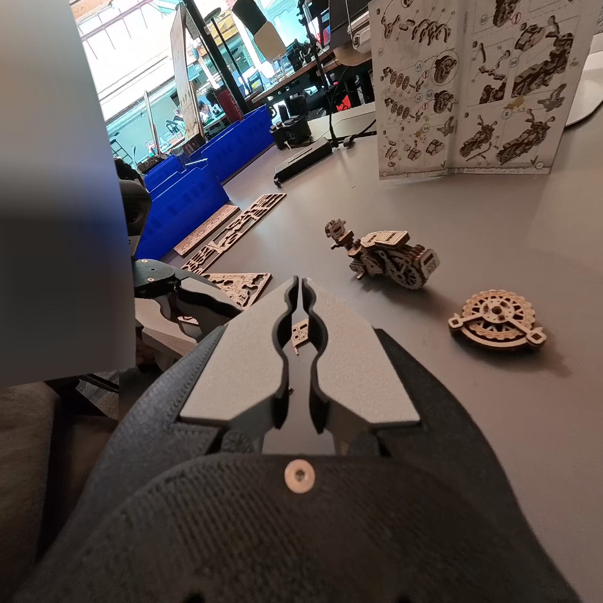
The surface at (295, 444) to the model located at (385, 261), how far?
15.2 cm
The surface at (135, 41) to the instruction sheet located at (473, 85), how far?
677.8 cm
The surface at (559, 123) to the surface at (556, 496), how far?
26.2 cm
